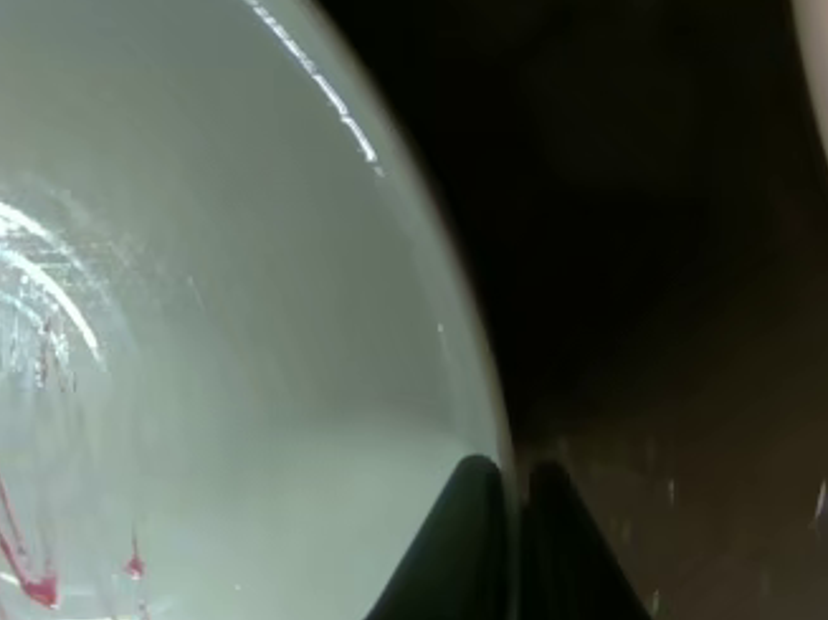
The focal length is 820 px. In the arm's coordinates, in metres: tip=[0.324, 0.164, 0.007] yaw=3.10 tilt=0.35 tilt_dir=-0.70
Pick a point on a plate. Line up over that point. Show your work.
Plate: at (89, 254)
Going straight down, the gripper lands at: (538, 439)
Gap right in the image ≈ -0.065 m
Gap up in the image ≈ 0.021 m
Image right, in the arm's axes = (cos(yaw), sin(yaw)) = (cos(3.10), sin(3.10)) = (-0.999, 0.042)
Image up, in the arm's axes = (-sin(yaw), cos(yaw)) = (-0.042, -0.999)
Move = gap right × image right + gap up × image up = -0.065 × (-0.999, 0.042) + 0.021 × (-0.042, -0.999) = (0.064, -0.024) m
Goal = tip + move = (0.324, 0.164) + (0.064, -0.024) = (0.388, 0.140) m
Distance to move = √(0.064² + (-0.024)²) = 0.068 m
Lined up already (within 0.02 m)? 0.068 ≥ 0.02, so no
